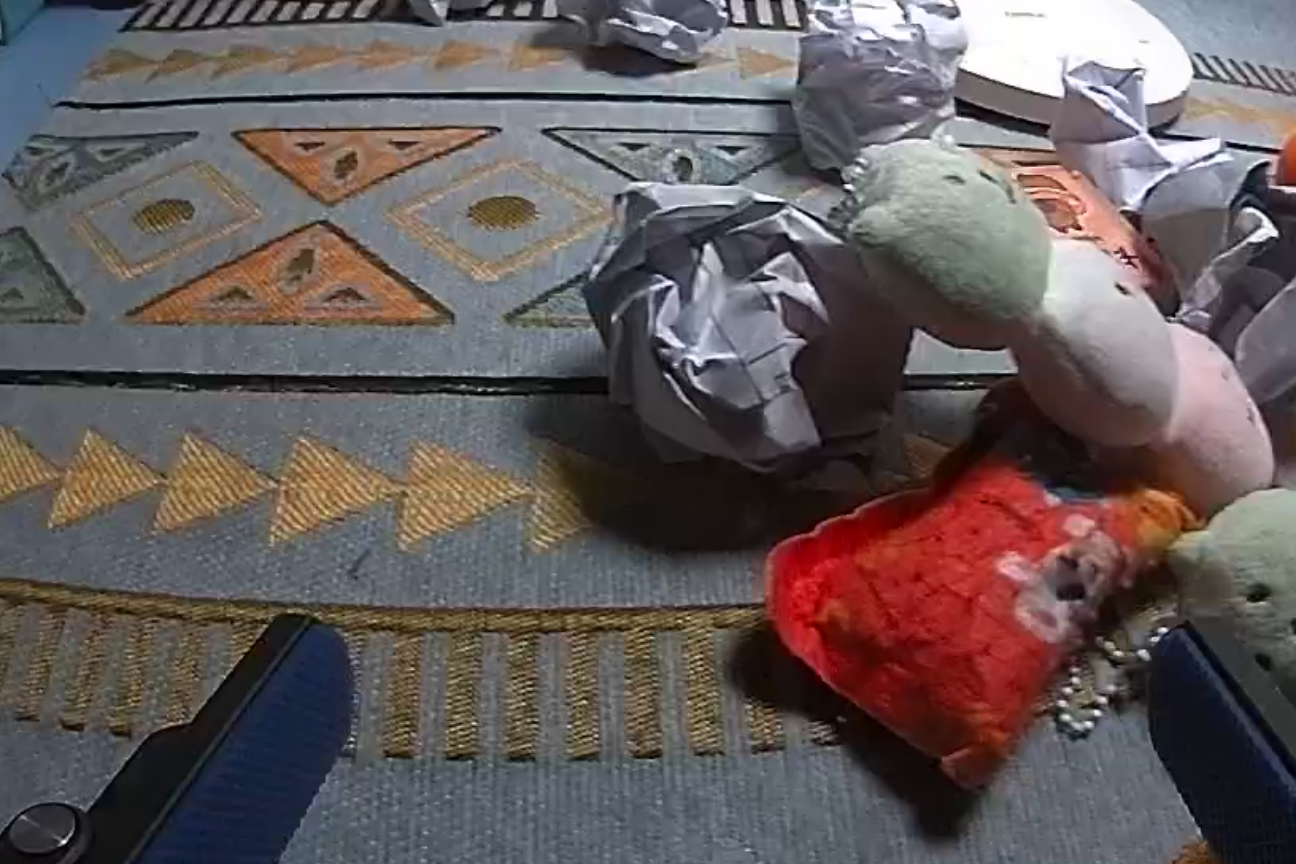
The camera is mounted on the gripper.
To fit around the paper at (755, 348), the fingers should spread 0.064 m.
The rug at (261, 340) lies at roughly 0.211 m from the camera.
